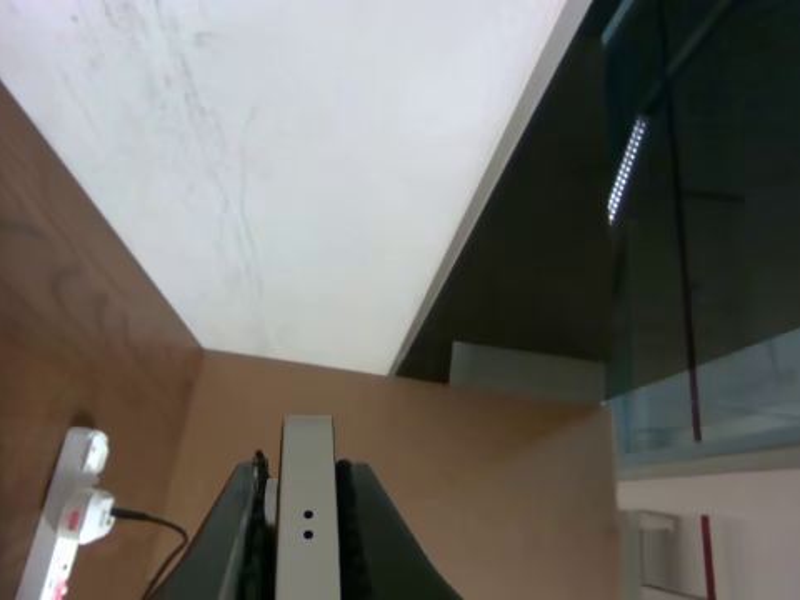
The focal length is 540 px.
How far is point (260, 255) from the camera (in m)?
0.604
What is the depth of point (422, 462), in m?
0.959
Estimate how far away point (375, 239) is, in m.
0.528
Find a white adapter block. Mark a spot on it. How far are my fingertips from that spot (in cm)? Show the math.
Where the fingertips would meet: pixel (316, 492), depth ≈ 9.5 cm
White adapter block: pixel (75, 522), depth ≈ 51.7 cm
Forward = object depth − fingertip depth = 51.7 − 9.5 = 42.2 cm
Right of the fingertips ≈ -23.6 cm
Down from the fingertips ≈ 18.0 cm
Straight-line distance = √(forward² + right² + down²) = √(42.2² + (-23.6)² + 18.0²) = 51.6 cm
